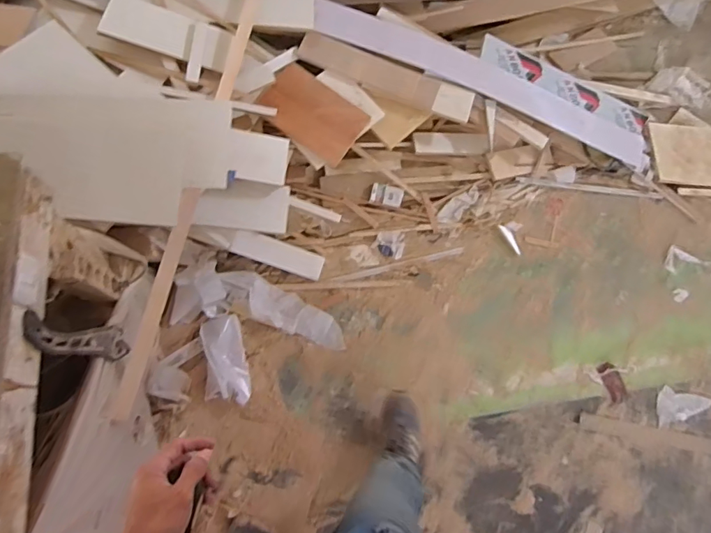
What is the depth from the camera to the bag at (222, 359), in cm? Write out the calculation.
Edge pixels: (231, 314), (241, 406)
True size across the line of sight ≈ 26.1 cm
Apparent size = sqrt((241 - 231)^2 + (406 - 314)^2) = 93 px
Focal length ≈ 490 px
Distance from the camera = focal length * true size / apparent size = 490 * 26.1 / 93 = 137.5 cm
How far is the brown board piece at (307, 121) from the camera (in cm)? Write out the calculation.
Edge pixels: (267, 87), (351, 147)
True size across the line of sight ≈ 31.3 cm
Apparent size = sqrt((351 - 267)^2 + (147 - 87)^2) = 103 px
Distance from the camera = focal length * true size / apparent size = 490 * 31.3 / 103 = 148.9 cm
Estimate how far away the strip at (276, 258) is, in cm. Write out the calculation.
Edge pixels: (231, 239), (322, 270)
True size across the line of sight ≈ 28.7 cm
Apparent size = sqrt((322 - 231)^2 + (270 - 239)^2) = 96 px
Distance from the camera = focal length * true size / apparent size = 490 * 28.7 / 96 = 146.5 cm
